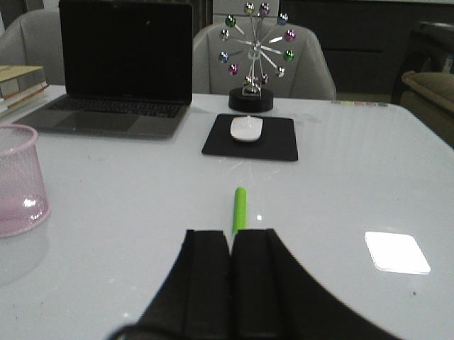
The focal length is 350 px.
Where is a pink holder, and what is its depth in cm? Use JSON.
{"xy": [24, 205], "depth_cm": 39.0}
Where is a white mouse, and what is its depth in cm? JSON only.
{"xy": [245, 127], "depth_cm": 64.2}
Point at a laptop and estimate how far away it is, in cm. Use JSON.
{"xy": [128, 49], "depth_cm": 79.2}
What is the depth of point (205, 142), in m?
0.638
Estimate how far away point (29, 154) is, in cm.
38.0
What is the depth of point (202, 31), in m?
1.061
